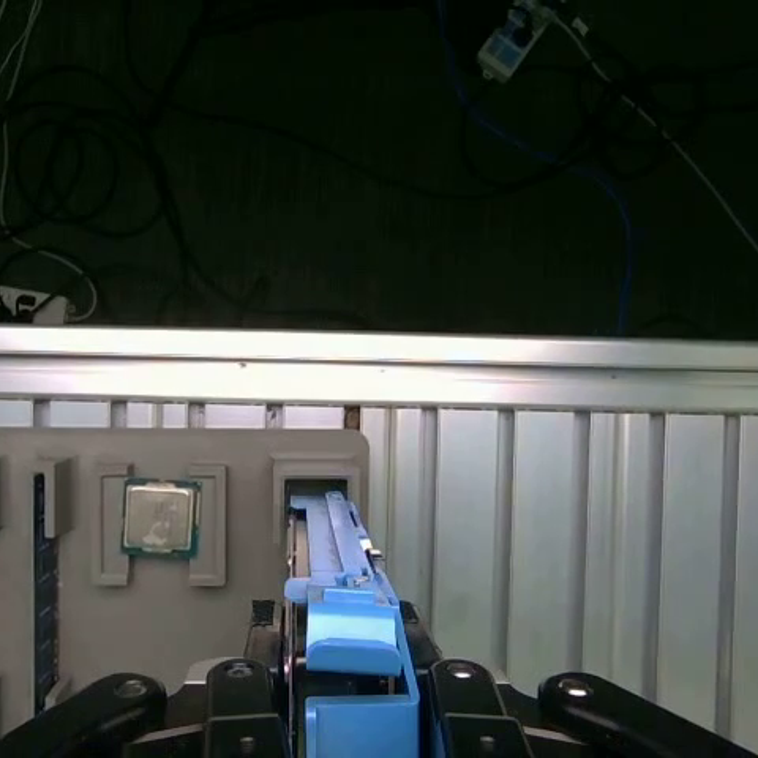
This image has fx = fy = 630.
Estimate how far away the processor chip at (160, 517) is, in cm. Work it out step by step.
True size ≈ 3.6 cm
Edge pixels: (123, 515), (197, 519)
Size in the image = sqrt((197 - 123)^2 + (519 - 515)^2) = 74 px
Distance from the camera = focal length * true size / size in the image = 630 * 3.6 / 74 = 30.6 cm
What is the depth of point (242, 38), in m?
1.13
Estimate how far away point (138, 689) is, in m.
0.10
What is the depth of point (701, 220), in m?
1.15
